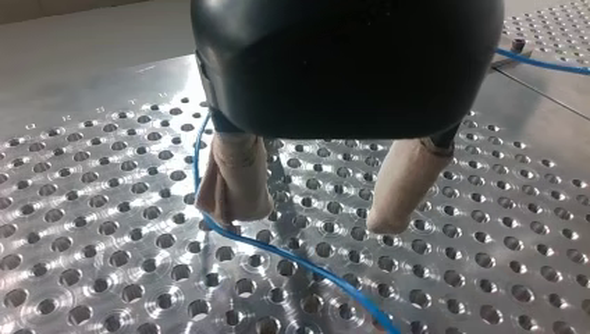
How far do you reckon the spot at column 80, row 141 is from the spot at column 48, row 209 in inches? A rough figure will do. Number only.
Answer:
2
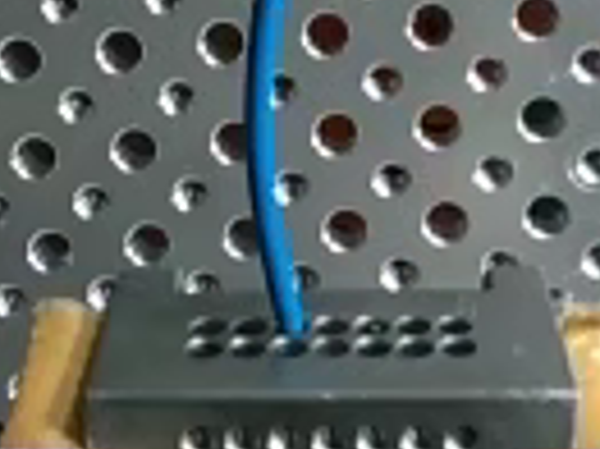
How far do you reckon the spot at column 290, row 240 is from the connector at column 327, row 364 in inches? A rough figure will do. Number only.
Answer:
6
